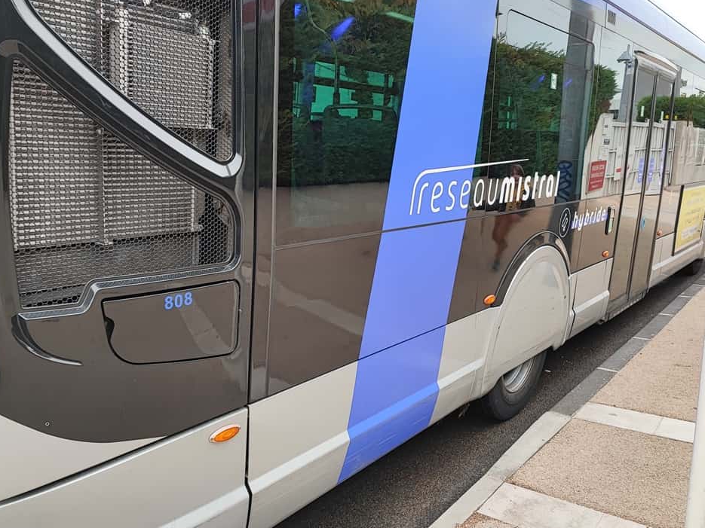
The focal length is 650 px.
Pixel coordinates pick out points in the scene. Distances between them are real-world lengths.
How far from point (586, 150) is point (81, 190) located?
152 inches

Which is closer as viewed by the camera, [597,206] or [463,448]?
[463,448]

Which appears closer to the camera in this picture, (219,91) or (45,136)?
(45,136)

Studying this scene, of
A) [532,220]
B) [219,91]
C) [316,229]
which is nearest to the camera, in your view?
[219,91]

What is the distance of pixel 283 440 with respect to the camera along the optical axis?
245 centimetres

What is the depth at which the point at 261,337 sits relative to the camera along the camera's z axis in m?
2.26

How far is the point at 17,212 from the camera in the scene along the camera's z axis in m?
1.67

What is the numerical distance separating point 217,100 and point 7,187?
0.69m

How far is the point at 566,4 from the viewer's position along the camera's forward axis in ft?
13.5

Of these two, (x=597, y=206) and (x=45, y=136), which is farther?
(x=597, y=206)

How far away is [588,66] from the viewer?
15.0 feet

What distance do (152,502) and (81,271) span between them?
0.78 m

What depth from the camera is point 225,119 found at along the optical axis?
2049 millimetres

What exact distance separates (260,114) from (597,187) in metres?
3.61

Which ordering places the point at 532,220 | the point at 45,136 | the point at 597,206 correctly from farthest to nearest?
the point at 597,206
the point at 532,220
the point at 45,136

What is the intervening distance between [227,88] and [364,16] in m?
0.77

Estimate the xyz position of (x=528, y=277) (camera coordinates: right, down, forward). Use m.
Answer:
(1.08, 0.08, 4.09)

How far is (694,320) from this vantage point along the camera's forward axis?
6807 mm

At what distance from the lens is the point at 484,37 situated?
323 cm

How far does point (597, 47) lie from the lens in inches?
184

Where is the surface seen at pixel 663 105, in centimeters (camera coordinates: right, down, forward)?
(300, -153, 641)

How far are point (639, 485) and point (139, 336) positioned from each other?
2812 millimetres

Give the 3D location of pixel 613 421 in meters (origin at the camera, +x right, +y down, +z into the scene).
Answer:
(1.65, 1.00, 4.27)
